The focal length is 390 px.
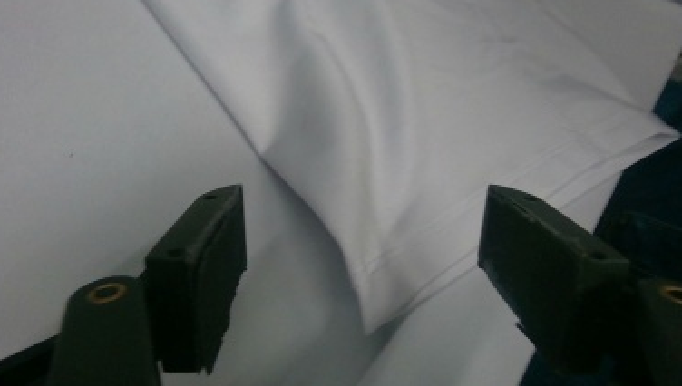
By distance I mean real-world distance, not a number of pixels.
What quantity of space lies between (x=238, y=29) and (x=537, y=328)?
14.3cm

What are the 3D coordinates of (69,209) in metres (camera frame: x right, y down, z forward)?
(-0.076, 0.005, 0.107)

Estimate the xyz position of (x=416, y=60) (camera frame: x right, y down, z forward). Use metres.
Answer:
(0.033, -0.058, 0.172)

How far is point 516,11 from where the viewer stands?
0.21 meters

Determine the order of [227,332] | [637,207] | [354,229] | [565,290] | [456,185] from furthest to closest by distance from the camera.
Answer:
[637,207] → [456,185] → [354,229] → [227,332] → [565,290]

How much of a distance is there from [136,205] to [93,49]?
0.208 feet

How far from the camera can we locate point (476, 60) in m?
0.18

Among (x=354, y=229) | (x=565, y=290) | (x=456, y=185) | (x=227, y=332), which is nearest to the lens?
(x=565, y=290)

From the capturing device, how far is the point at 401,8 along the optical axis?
18.7 cm

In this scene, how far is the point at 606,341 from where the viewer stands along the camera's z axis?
0.227 feet

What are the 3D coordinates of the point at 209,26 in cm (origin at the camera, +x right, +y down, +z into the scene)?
(-5.2, -6.5, 15.0)

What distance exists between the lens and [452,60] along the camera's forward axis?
178 millimetres

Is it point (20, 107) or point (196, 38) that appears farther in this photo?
point (196, 38)

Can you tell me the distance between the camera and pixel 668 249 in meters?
0.26

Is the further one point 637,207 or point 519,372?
point 637,207

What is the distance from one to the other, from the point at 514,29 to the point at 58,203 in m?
0.21

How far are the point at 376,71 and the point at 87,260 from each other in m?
0.12

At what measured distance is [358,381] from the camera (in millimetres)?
108

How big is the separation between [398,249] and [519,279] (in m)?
0.05

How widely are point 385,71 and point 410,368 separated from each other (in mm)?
113

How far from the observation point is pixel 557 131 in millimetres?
174

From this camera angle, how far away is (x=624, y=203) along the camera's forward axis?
28.1 centimetres

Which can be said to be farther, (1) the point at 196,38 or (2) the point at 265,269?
(1) the point at 196,38
